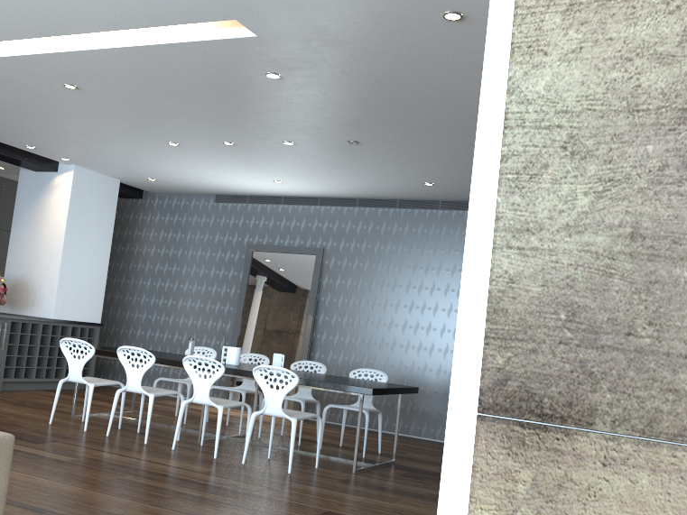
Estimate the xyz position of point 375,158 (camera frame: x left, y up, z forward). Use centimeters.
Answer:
(-33, 103, 830)

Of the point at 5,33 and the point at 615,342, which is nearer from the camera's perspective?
the point at 615,342

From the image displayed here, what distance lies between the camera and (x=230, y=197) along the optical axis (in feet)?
38.5

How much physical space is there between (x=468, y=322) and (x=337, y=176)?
708 cm

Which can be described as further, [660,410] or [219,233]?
[219,233]

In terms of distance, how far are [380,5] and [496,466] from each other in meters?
3.48

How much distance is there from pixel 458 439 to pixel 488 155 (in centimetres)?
87

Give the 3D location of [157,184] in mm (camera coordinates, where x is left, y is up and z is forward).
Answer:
(2662, 1048, 11340)

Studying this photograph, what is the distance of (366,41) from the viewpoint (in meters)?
5.07

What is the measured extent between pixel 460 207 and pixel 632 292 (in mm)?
8855

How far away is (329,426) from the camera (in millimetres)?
10097

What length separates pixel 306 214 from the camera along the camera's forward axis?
11011mm

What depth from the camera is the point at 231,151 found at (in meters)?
8.66

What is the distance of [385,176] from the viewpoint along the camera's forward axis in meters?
9.14

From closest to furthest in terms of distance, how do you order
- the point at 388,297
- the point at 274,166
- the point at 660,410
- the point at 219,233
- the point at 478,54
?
the point at 660,410, the point at 478,54, the point at 274,166, the point at 388,297, the point at 219,233

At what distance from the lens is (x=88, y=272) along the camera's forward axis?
1081 cm

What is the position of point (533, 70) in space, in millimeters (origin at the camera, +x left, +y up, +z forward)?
(-384, 379, 1645)

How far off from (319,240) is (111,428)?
13.9 ft

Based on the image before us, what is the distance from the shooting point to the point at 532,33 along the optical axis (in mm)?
1657

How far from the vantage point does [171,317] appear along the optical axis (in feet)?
38.3

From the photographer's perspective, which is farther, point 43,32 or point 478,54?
point 43,32

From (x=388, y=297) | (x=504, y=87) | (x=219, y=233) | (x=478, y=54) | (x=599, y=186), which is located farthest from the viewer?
(x=219, y=233)

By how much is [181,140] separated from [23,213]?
359 centimetres
